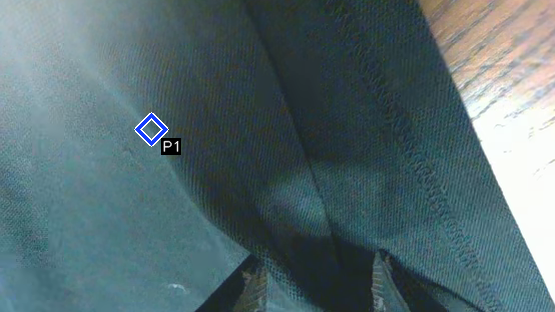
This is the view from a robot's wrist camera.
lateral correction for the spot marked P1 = 2.0 inches left
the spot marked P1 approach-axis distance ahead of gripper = 0.9 inches
